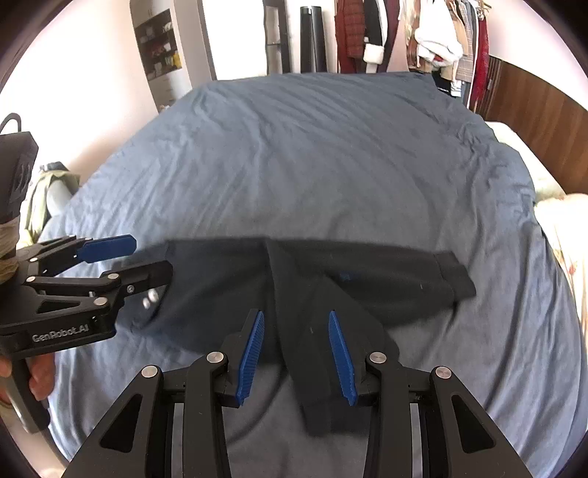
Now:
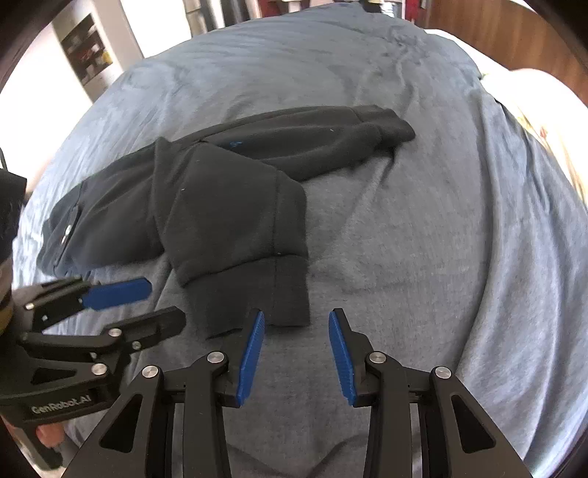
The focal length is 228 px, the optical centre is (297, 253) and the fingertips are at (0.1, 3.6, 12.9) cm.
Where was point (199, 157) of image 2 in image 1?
[324, 297]
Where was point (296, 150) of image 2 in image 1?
[391, 297]
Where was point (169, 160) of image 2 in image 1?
[288, 280]
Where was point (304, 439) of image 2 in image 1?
out of view
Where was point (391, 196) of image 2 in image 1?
[447, 348]
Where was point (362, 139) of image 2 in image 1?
[440, 299]
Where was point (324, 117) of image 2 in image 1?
[417, 267]
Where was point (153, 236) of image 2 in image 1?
[271, 347]
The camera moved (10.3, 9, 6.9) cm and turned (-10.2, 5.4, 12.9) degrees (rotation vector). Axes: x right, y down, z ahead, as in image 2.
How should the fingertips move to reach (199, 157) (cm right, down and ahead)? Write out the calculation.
Match in image 1: (324, 297)
Lens distortion: too large to triangulate
Depth by eye: about 18.7 cm
Right of the camera: about -9.2 cm
Down from the camera: about -9.0 cm
Offset = (right, down, depth) - fingertips = (-9.2, -9.0, 18.7) - (0.1, 3.6, 12.9) = (-9.3, -12.6, 5.8) cm
If I closed now, would that point be between the fingertips? no
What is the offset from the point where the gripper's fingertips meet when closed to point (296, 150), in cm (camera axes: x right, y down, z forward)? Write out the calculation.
Match in image 1: (391, 297)
Lens distortion: too large to triangulate
Depth by eye: about 21.5 cm
Right of the camera: about -0.1 cm
Down from the camera: about -10.5 cm
Offset = (right, down, depth) - fingertips = (-0.1, -10.5, 21.5) - (0.1, 3.6, 12.9) = (-0.2, -14.1, 8.6) cm
If I closed now, would that point be between the fingertips? no
